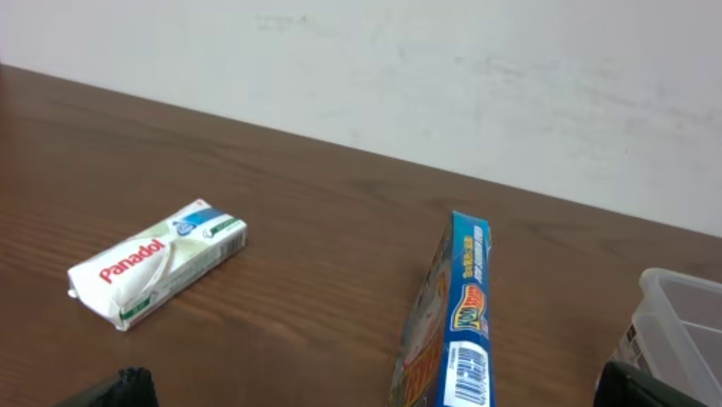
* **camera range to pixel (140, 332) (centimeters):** 29.9
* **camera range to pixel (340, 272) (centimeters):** 39.3
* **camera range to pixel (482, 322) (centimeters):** 21.1
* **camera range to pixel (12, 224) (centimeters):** 36.5
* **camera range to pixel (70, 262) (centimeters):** 34.2
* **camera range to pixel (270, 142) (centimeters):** 59.4
